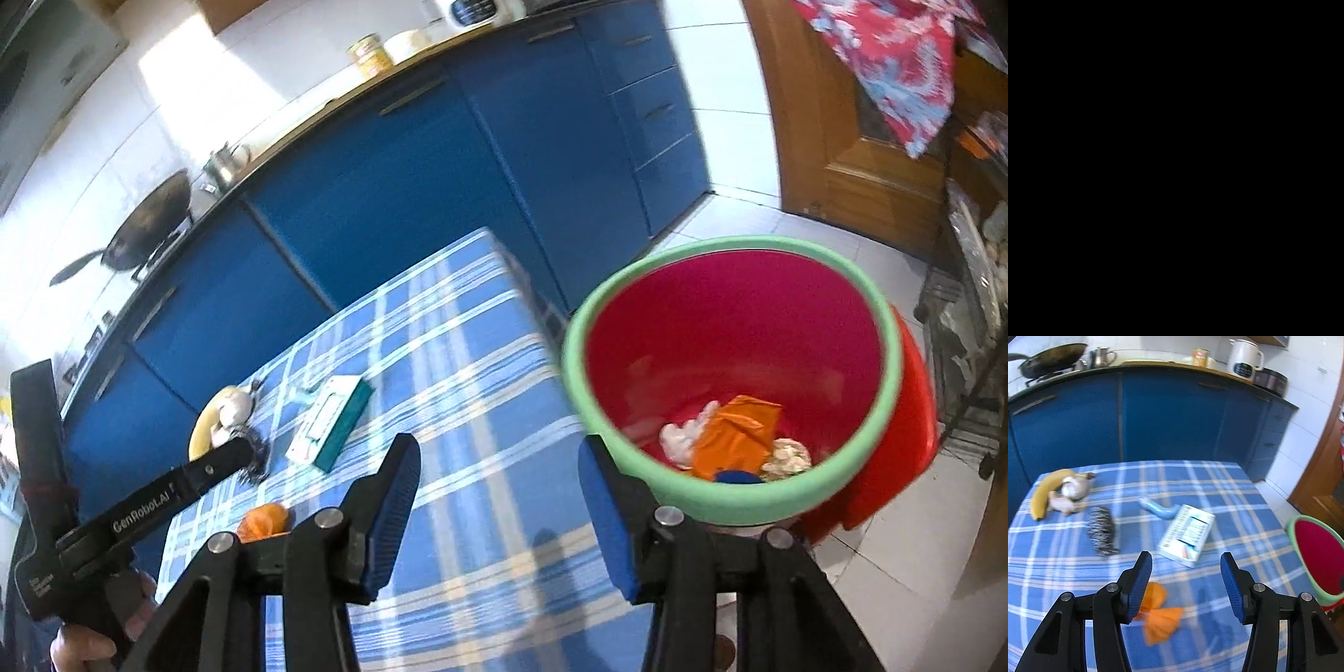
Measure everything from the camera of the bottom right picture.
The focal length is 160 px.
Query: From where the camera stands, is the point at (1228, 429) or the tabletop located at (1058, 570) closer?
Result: the tabletop located at (1058, 570)
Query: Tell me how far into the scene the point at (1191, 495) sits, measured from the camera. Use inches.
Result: 12.1 inches
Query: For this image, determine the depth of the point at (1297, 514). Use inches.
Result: 44.2 inches
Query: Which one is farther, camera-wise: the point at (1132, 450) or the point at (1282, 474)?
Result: the point at (1282, 474)
